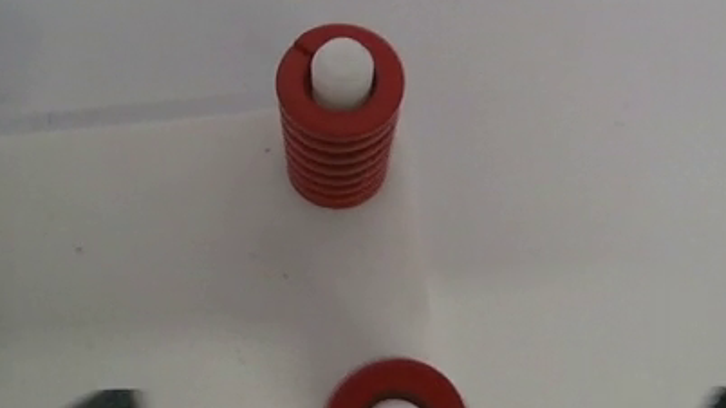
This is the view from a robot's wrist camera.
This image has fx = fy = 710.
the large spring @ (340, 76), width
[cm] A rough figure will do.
3 centimetres

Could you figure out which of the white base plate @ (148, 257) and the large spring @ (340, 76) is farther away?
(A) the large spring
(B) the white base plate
(B) the white base plate

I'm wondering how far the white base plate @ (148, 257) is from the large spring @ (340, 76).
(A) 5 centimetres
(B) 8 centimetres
(B) 8 centimetres

